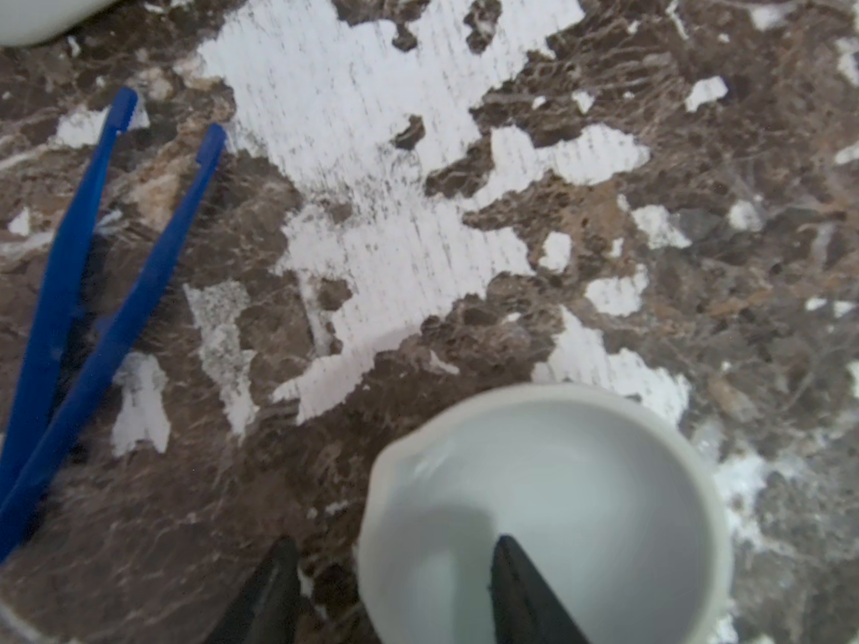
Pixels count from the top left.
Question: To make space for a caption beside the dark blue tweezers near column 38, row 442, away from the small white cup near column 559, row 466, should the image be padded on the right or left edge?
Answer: left

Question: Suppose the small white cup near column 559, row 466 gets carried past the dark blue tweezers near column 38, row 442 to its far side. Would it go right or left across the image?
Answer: left

